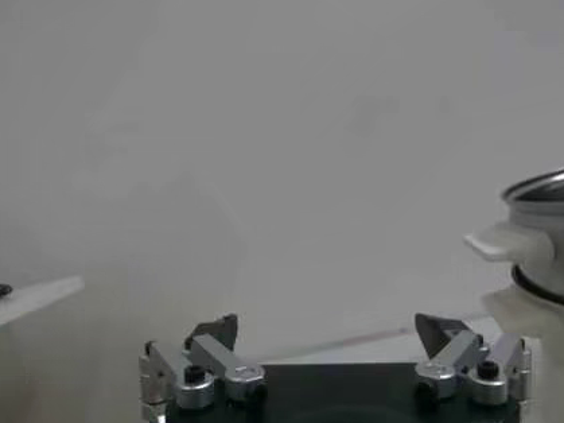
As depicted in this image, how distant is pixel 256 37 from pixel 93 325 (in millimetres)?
540

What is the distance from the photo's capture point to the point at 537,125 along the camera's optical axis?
0.636 meters

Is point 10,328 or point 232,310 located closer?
point 232,310

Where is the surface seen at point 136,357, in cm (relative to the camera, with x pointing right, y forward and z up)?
(-24.5, 75.4, -24.7)

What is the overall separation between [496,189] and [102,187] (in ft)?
2.028

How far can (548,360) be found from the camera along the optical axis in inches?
13.78

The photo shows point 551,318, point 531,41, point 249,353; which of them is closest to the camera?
point 551,318

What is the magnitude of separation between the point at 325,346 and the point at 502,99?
0.466 m

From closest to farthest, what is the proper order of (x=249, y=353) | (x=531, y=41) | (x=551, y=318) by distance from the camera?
(x=551, y=318), (x=531, y=41), (x=249, y=353)

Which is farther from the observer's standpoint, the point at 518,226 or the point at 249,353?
the point at 249,353

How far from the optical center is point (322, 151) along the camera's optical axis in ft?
2.225

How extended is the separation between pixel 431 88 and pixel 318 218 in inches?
10.17

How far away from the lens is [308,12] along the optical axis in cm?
65.6

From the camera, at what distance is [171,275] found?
730mm

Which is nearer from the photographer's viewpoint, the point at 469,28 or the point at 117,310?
the point at 469,28

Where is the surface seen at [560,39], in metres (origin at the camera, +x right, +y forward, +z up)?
(0.403, 0.618, 0.248)

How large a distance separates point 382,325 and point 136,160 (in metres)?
0.471

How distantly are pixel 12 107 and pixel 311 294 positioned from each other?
56.9 centimetres

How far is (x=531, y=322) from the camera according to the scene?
325 millimetres

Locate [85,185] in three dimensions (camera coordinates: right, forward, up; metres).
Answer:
(-0.318, 0.733, 0.042)

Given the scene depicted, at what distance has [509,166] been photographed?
64.7 cm

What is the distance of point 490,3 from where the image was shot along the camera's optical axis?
0.624 metres

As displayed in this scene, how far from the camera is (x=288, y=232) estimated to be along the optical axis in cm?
69.8
